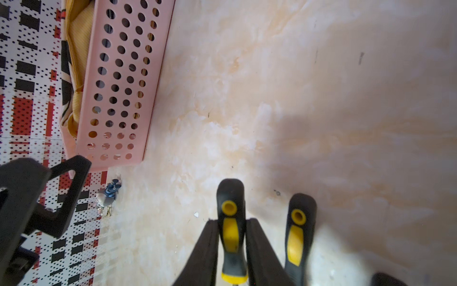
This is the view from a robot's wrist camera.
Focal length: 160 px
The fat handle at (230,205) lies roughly 24 mm from the fingertips.
